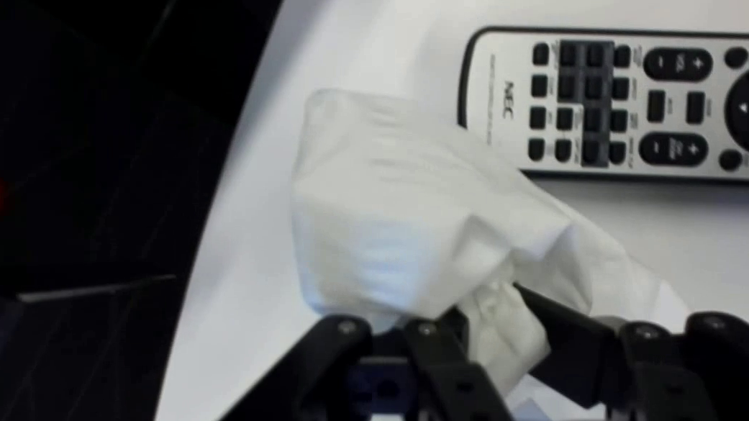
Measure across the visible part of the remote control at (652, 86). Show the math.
True span ≈ 5.0 cm
Edges: (649, 176), (654, 32)
Span in the image = √((654 - 649)² + (176 - 32)²) = 144 px
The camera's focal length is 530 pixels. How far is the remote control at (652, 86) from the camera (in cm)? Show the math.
Depth = focal length · true span / span in the image = 530 · 5.0 / 144 = 18.4 cm
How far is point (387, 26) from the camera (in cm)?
20.0
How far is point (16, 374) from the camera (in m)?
0.963
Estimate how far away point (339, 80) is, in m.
0.201
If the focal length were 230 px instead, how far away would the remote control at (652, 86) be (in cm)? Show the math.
Depth = focal length · true span / span in the image = 230 · 5.0 / 144 = 8.0 cm
